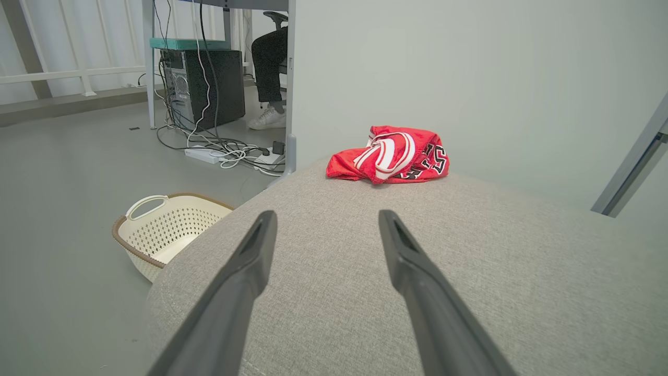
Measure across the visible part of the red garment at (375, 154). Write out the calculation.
Physical size ≈ 21.0 cm
Endpoints: (332, 156), (445, 152)
Size in pixels = √((445 − 332)² + (156 − 152)²) = 113 px
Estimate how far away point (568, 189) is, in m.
0.67
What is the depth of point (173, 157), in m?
1.34
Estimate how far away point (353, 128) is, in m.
0.89
